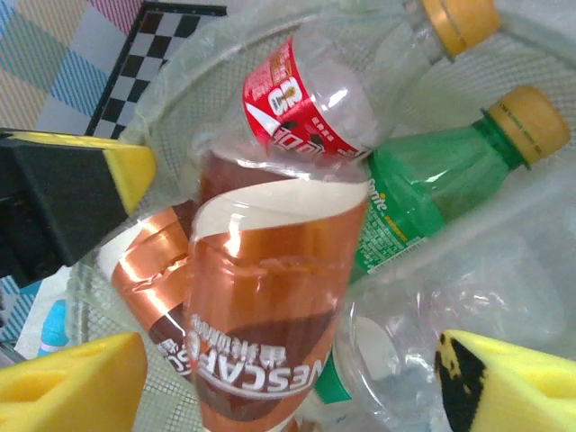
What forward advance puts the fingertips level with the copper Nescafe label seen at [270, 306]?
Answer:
About 0.021 metres along the axis.
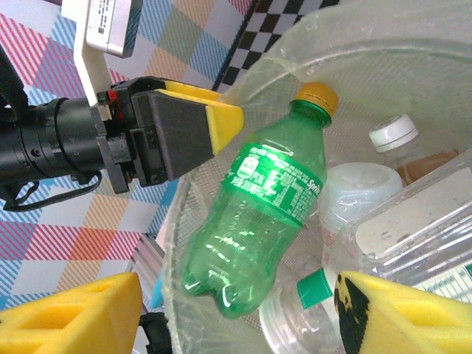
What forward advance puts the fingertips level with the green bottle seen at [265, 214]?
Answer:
About 0.073 metres along the axis.
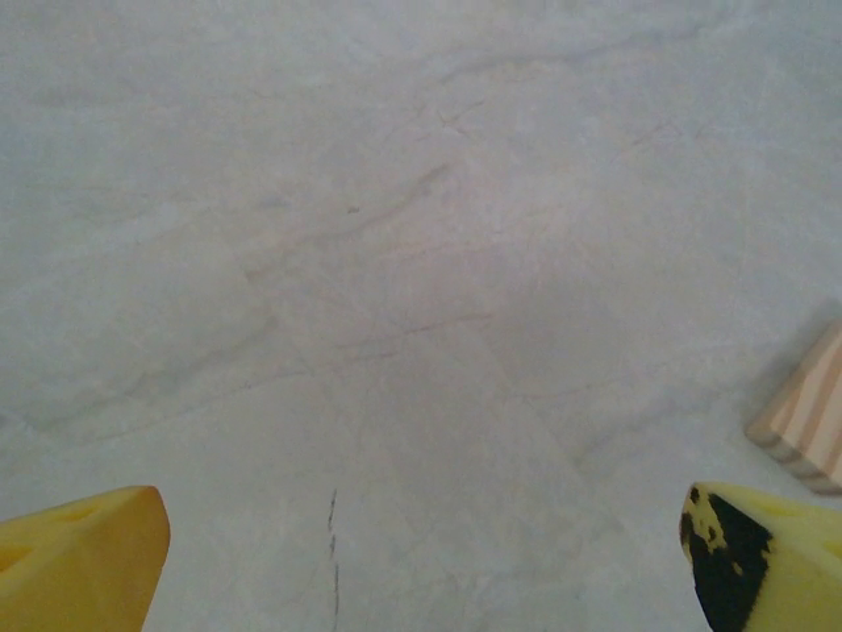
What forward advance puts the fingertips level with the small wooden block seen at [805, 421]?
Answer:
About 0.065 metres along the axis.
